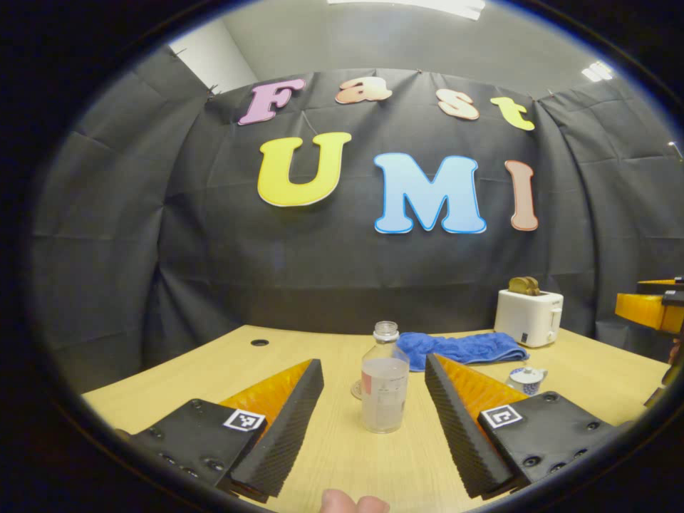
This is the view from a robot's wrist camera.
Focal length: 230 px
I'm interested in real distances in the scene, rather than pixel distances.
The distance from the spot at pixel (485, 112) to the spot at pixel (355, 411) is 126.2 cm.
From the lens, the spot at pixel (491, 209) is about 66.8 cm away.
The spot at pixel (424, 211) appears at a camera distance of 69.4 cm.
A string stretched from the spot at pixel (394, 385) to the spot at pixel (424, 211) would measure 61.6 cm.
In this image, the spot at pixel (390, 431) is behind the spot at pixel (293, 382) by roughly 12.3 cm.
